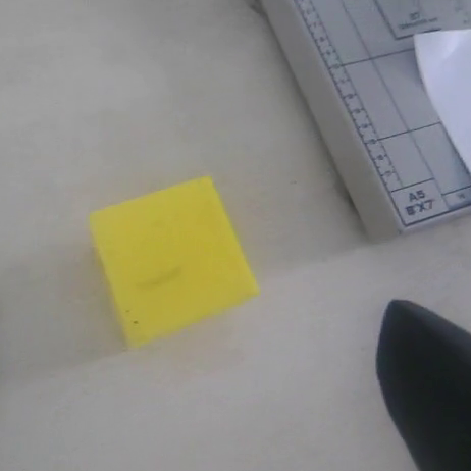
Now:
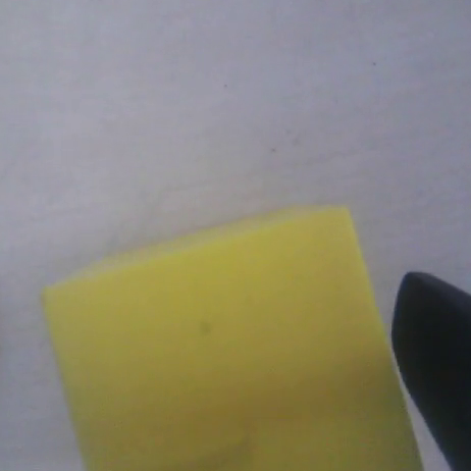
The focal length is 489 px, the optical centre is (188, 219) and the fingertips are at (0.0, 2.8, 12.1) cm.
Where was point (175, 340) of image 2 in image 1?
[145, 230]
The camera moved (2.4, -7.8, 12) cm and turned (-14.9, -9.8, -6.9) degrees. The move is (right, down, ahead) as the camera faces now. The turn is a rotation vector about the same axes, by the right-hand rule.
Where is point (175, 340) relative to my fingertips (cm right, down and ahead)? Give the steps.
In image 1: (145, 230)
Lens distortion: small
Corrected for the turn = (145, 230) rotated by (14.9, 9.8, 6.9) degrees = (236, 100)
Disparity in y = 100 - 340 = -240 px
Pixels from centre = 100 - 219 = -119 px
Depth = (focal length × move down - pixels from centre × move ahead) / disparity = (489 × (-7.8) - (-119) × 12) / (-240) = (-3814.2 - (-1428)) / (-240) = -2386.2 / (-240) = 9.9 cm
Right of the camera = (x - centre x) × depth / focal length = (175 - 188) × 9.9 / 489 = -0.3 cm
Down from the camera = (y - centre y) × depth / focal length = (340 - 219) × 9.9 / 489 = 2.4 cm
Offset = (right, down, depth) - fingertips = (-0.3, 2.4, 9.9) - (0.0, 2.8, 12.1) = (-0.3, -0.4, -2.2) cm
Between the fingers? maybe
